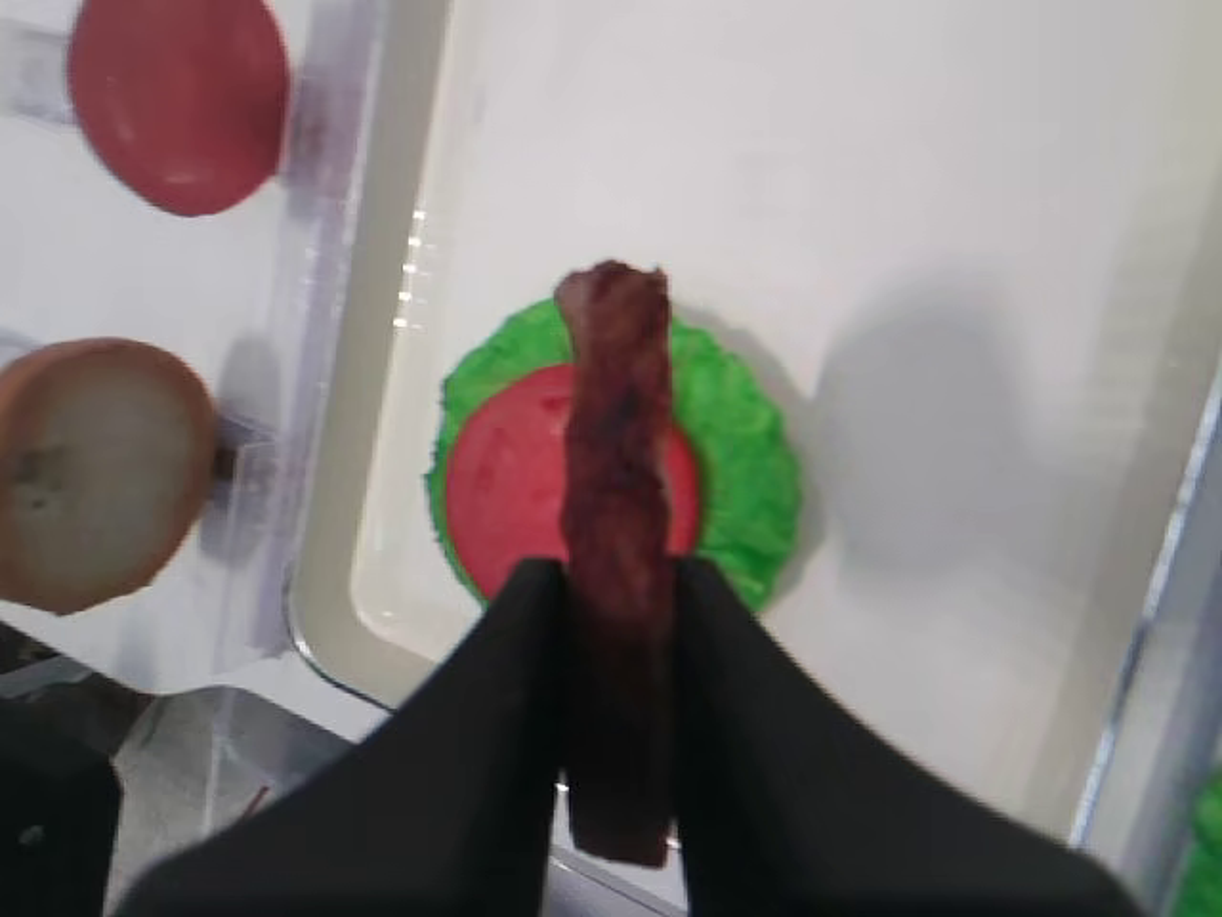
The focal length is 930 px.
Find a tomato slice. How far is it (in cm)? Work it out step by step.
Location: (180, 81)
Edges: (75, 107), (287, 107)
Size in pixels = 287 - 75 = 212 px
Physical size ~ 6.2 cm
Distance from the camera = focal length * physical size / size in pixels = 930 * 6.2 / 212 = 27.2 cm
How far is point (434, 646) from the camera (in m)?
0.342
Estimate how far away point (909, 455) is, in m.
0.273
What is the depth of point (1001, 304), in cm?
26.1
